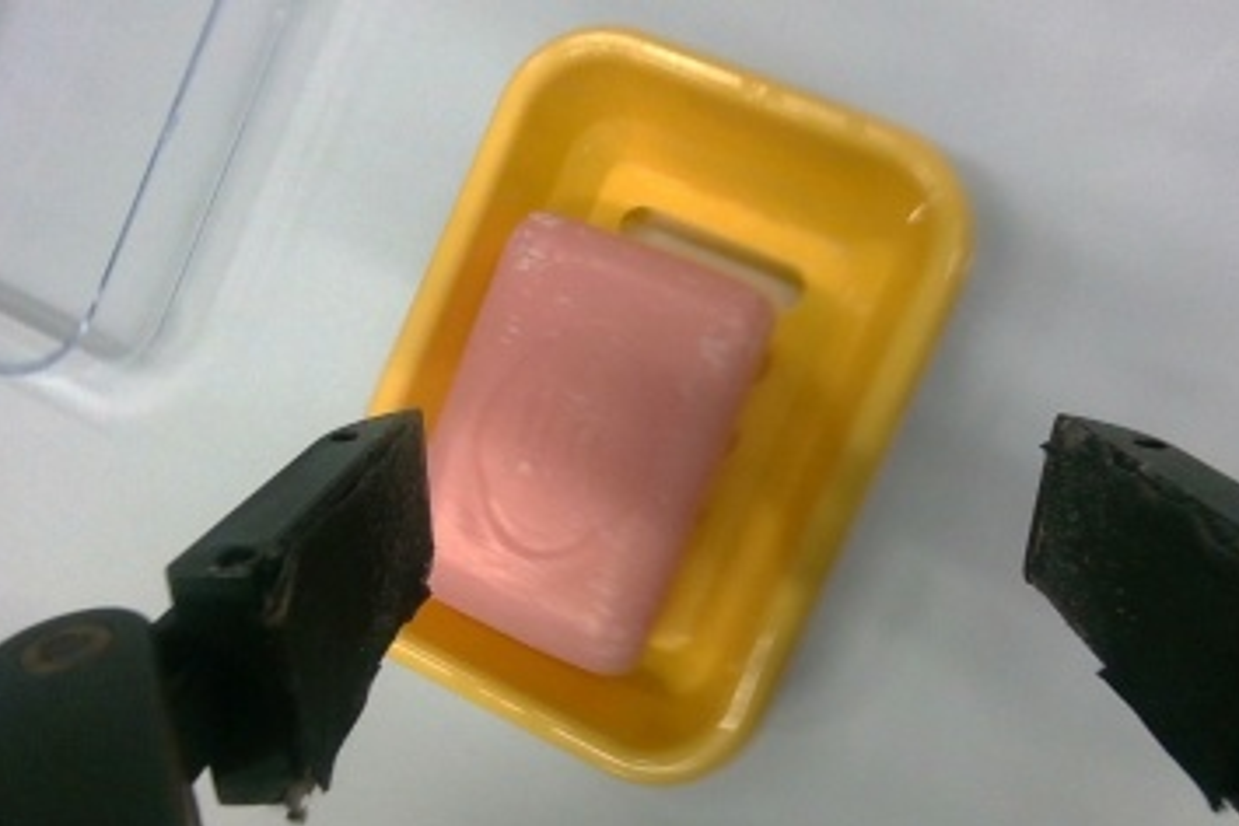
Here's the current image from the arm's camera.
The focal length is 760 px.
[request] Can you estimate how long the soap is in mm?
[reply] approx. 76 mm
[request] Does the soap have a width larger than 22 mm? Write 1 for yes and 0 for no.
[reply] 1
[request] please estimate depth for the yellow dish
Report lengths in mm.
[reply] approx. 147 mm
